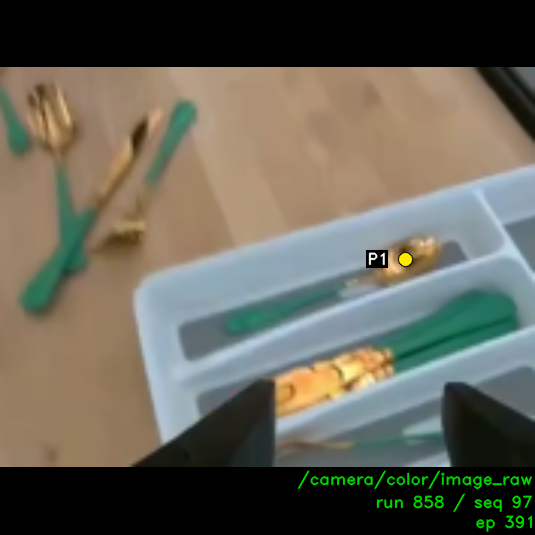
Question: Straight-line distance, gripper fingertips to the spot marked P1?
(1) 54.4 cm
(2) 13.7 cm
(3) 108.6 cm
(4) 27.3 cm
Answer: (4)

